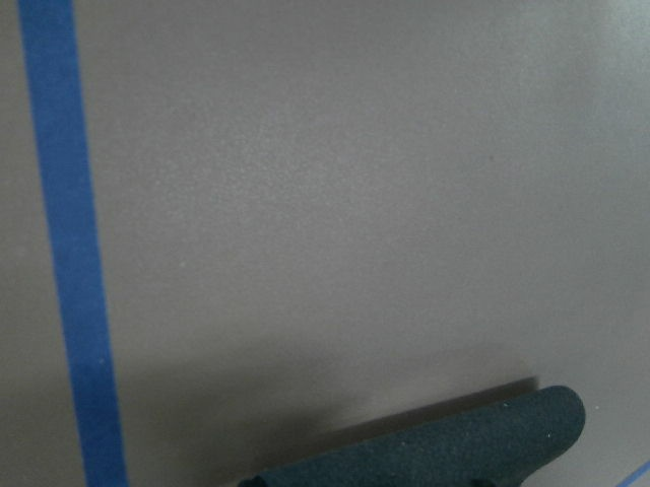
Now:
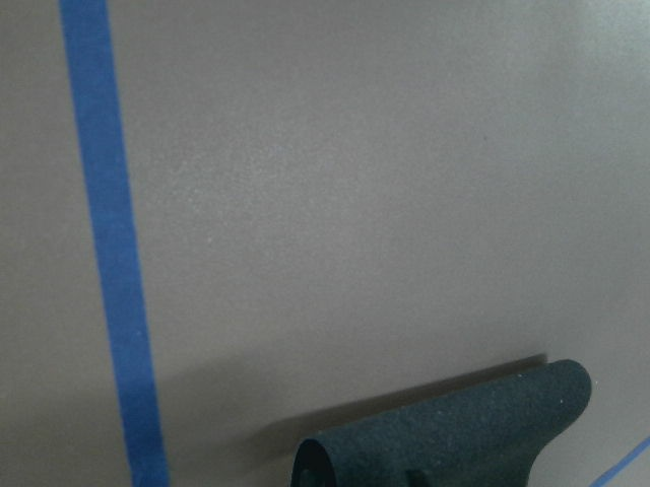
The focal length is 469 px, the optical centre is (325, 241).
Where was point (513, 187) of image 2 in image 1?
[518, 209]
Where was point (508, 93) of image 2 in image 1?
[518, 111]
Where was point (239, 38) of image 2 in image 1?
[222, 49]
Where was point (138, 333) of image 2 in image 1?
[101, 361]
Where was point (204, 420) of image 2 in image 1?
[172, 449]
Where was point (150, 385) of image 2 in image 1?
[114, 413]
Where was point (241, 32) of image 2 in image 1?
[225, 44]
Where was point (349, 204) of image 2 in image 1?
[339, 227]
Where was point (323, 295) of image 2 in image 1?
[306, 322]
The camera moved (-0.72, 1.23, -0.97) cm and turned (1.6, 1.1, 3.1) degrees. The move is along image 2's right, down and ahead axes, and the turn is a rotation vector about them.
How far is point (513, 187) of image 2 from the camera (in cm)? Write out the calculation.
In image 1: (518, 209)
Lens distortion: small
Corrected for the turn = (518, 209) rotated by (-1.6, -1.1, -3.1) degrees = (506, 212)
Disparity in y = 212 − 187 = 25 px
Pixels from centre = 212 − 241 = -29 px
Depth = (focal length × move down − pixels from centre × move ahead) ÷ disparity = (469 × 1.23 − (-29) × (-0.97)) ÷ 25 = (576.87 − 28.13) ÷ 25 = 548.74 ÷ 25 = 21.9 cm
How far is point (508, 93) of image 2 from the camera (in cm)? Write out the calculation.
In image 1: (518, 111)
Lens distortion: small
Corrected for the turn = (518, 111) rotated by (-1.6, -1.1, -3.1) degrees = (499, 116)
Disparity in y = 116 − 93 = 23 px
Pixels from centre = 116 − 241 = -125 px
Depth = (focal length × move down − pixels from centre × move ahead) ÷ disparity = (469 × 1.23 − (-125) × (-0.97)) ÷ 23 = (576.87 − 121.25) ÷ 23 = 455.62 ÷ 23 = 19.8 cm
